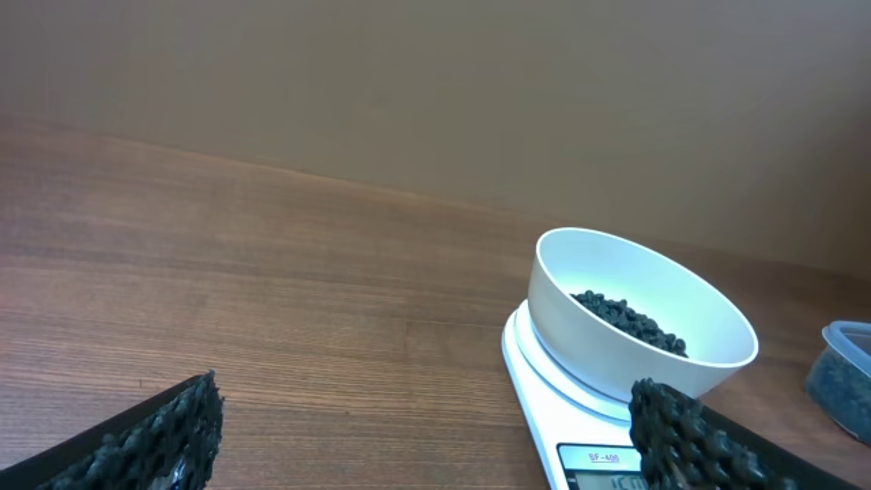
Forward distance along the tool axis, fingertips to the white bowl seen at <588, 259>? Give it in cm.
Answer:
28.9
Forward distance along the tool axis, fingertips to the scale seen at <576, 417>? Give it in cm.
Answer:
15.4
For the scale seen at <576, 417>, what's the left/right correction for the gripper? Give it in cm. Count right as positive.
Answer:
9.9
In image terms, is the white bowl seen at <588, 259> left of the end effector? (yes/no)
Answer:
no
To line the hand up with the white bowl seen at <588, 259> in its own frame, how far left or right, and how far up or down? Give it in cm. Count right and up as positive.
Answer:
14.0, -11.7
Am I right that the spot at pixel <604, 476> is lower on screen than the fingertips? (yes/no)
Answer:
yes
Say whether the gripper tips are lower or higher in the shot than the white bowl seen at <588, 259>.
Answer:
lower
